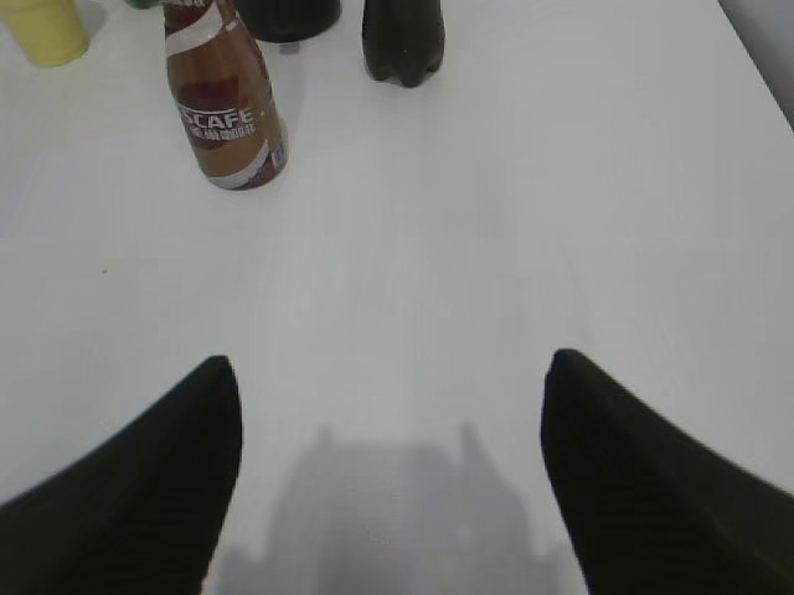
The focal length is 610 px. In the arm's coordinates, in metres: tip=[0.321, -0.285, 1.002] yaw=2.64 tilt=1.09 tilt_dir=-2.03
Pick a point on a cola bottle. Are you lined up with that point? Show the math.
Cola bottle: at (403, 36)
Spot straight below the gripper: (420, 573)
Offset right in the image ≈ 0.005 m (as if seen from straight overhead; perspective puts the point's pixel left of the landing spot)
Offset up in the image ≈ 0.303 m
Image right, in the arm's axes = (cos(yaw), sin(yaw)) = (cos(2.64), sin(2.64)) = (-0.877, 0.481)
Image up, in the arm's axes = (-sin(yaw), cos(yaw)) = (-0.481, -0.877)
Move = offset right × image right + offset up × image up = 0.005 × (-0.877, 0.481) + 0.303 × (-0.481, -0.877) = (-0.150, -0.263) m
New position = tip + move = (0.321, -0.285) + (-0.150, -0.263) = (0.171, -0.548) m
Length of the move = √((-0.150)² + (-0.263)²) = 0.303 m
Lined up (within 0.02 m)? 0.303 ≥ 0.02, so no
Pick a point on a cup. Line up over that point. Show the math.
Cup: at (47, 30)
Spot straight below the gripper: (420, 573)
Offset right in the image ≈ -0.246 m
Offset up in the image ≈ 0.353 m
Image right, in the arm's axes = (cos(yaw), sin(yaw)) = (cos(2.64), sin(2.64)) = (-0.877, 0.481)
Image up, in the arm's axes = (-sin(yaw), cos(yaw)) = (-0.481, -0.877)
Move = offset right × image right + offset up × image up = -0.246 × (-0.877, 0.481) + 0.353 × (-0.481, -0.877) = (0.046, -0.428) m
New position = tip + move = (0.321, -0.285) + (0.046, -0.428) = (0.367, -0.713) m
Length of the move = √(0.046² + (-0.428)²) = 0.430 m
Lined up before the move (within 0.02 m)? 0.430 ≥ 0.02, so no
